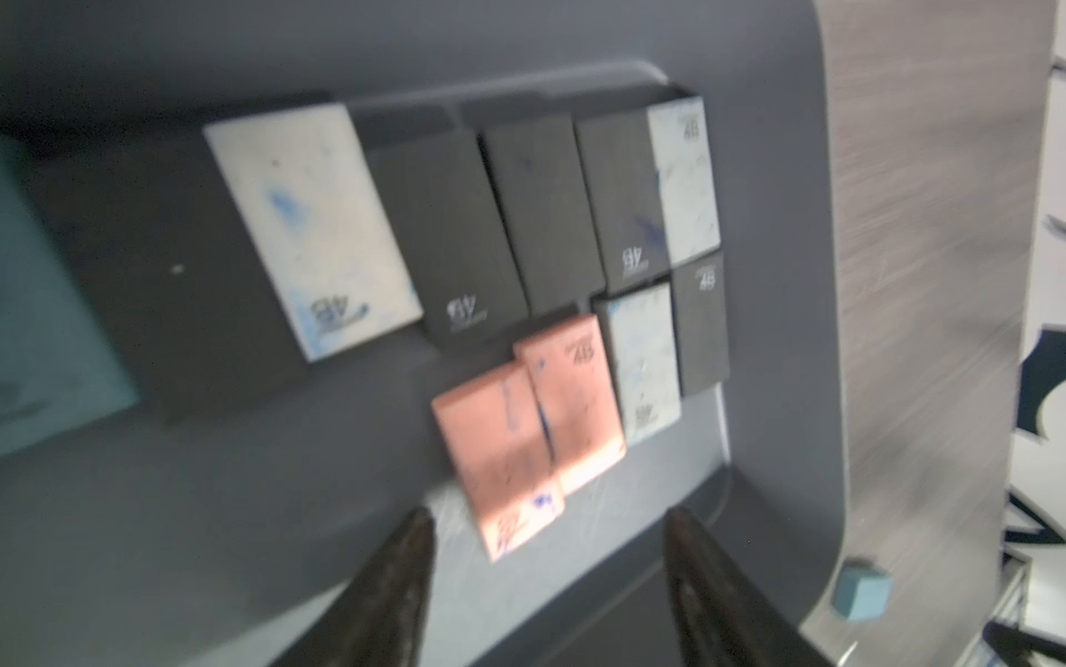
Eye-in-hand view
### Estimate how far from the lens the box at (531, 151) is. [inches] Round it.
4 inches.

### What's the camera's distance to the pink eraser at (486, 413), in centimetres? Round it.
9 centimetres.

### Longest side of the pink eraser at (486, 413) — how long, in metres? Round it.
0.05 metres.

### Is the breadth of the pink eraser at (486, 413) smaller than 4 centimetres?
Yes.

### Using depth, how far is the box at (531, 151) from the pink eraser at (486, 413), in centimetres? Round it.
6 centimetres.

